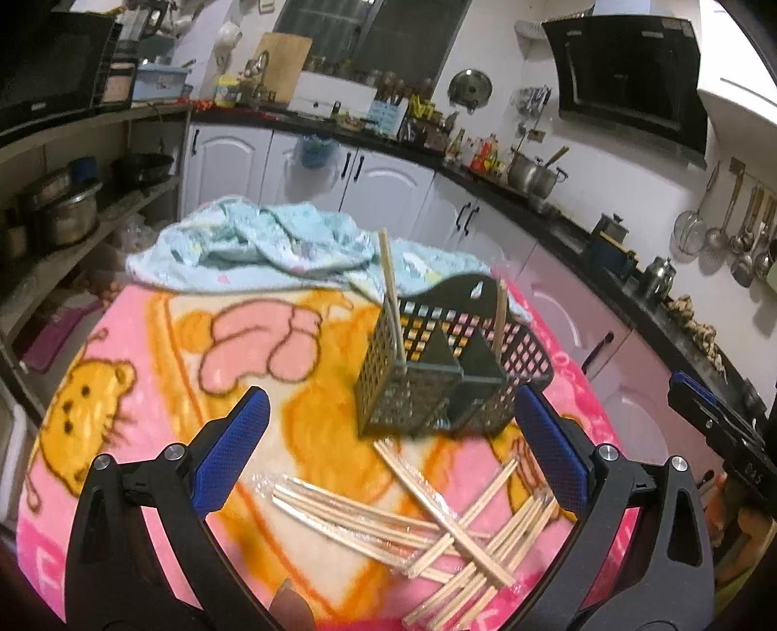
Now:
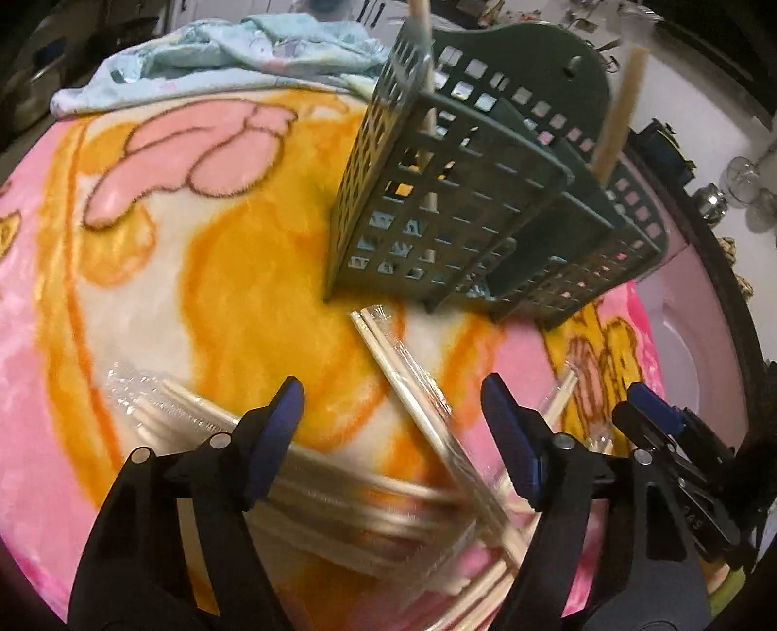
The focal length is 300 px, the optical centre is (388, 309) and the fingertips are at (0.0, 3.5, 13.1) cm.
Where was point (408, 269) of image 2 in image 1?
[400, 419]
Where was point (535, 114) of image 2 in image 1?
[460, 322]
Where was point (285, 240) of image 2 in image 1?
[333, 407]
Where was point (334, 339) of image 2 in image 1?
[366, 455]
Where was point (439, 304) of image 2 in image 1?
[418, 434]
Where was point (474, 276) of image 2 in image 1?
[434, 418]
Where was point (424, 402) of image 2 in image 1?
[415, 483]
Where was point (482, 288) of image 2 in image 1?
[445, 420]
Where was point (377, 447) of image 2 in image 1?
[391, 503]
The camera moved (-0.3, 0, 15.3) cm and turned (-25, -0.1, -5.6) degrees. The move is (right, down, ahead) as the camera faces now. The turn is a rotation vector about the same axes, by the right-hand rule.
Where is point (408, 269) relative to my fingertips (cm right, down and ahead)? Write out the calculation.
In image 1: (400, 419)
Lens distortion: too large to triangulate
Depth ≈ 13.6 cm
Right of the camera = (x − centre x) × depth ÷ focal length = (408 − 388) × 13.6 ÷ 300 = 0.9 cm
Down from the camera = (y − centre y) × depth ÷ focal length = (269 − 309) × 13.6 ÷ 300 = -1.8 cm
From the fingertips = (right, down, depth) − fingertips = (0.9, -1.8, 13.6) − (0.0, 3.5, 13.1) = (0.9, -5.3, 0.5) cm
Would the fingertips close on that exact spot? no
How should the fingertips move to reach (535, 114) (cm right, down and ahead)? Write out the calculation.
In image 1: (460, 322)
Lens distortion: too large to triangulate
Depth ≈ 12.4 cm
Right of the camera ≈ 8.1 cm
Down from the camera ≈ -10.7 cm
From the fingertips = (right, down, depth) − fingertips = (8.1, -10.7, 12.4) − (0.0, 3.5, 13.1) = (8.1, -14.2, -0.7) cm
Would the fingertips close on that exact spot? no
